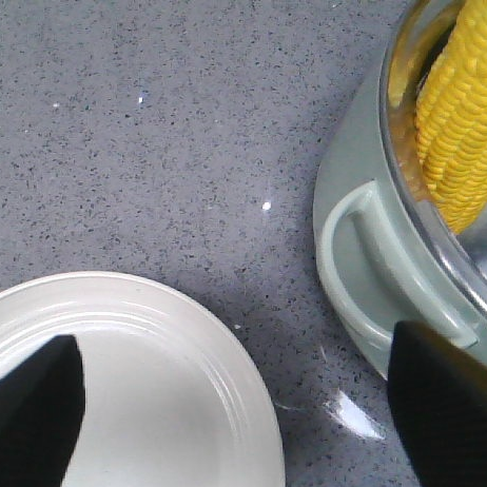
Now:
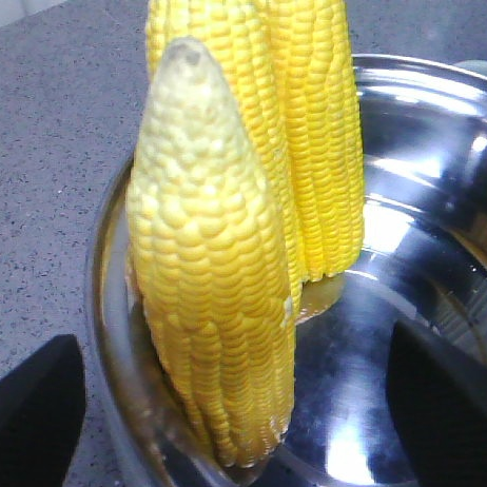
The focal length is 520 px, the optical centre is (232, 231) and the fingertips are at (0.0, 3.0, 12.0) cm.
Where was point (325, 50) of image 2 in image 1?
out of view
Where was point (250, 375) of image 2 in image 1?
out of view
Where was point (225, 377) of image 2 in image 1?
[471, 134]
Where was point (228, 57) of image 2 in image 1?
out of view
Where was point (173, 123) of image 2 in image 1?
out of view
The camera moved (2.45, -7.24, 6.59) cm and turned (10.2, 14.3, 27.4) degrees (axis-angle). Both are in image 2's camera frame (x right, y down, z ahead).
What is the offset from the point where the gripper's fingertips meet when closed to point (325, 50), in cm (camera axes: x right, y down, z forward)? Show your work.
Match in image 1: out of view, so can't triangulate
Depth by eye ≈ 19.5 cm
Right of the camera = (x - centre x) × depth / focal length = (325 - 232) × 19.5 / 520 = 3.5 cm
Down from the camera = (y - centre y) × depth / focal length = (50 - 231) × 19.5 / 520 = -6.8 cm
From the fingertips = (right, down, depth) - fingertips = (3.5, -6.8, 19.5) - (0.0, 3.0, 12.0) = (3.5, -9.8, 7.5) cm
Between the fingers? no
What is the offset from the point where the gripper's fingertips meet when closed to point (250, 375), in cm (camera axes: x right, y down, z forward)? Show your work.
Match in image 1: out of view, so can't triangulate
Depth by eye ≈ 16.8 cm
Right of the camera = (x - centre x) × depth / focal length = (250 - 232) × 16.8 / 520 = 0.6 cm
Down from the camera = (y - centre y) × depth / focal length = (375 - 231) × 16.8 / 520 = 4.7 cm
From the fingertips = (right, down, depth) - fingertips = (0.6, 4.7, 16.8) - (0.0, 3.0, 12.0) = (0.6, 1.7, 4.8) cm
Between the fingers? no
